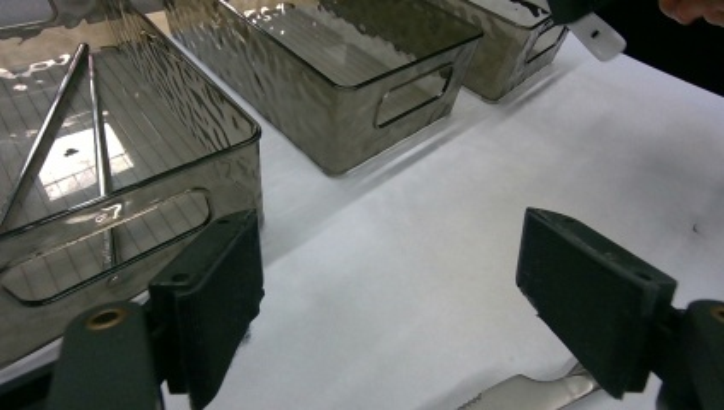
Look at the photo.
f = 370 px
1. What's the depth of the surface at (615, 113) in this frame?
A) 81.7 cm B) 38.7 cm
B
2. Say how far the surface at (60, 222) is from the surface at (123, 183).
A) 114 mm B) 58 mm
A
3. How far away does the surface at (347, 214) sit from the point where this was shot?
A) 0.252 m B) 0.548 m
A
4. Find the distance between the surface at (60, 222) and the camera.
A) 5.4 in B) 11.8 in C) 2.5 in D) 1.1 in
A
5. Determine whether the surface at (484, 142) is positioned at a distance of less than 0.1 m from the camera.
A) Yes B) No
B
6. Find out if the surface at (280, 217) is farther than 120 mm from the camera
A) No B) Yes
B
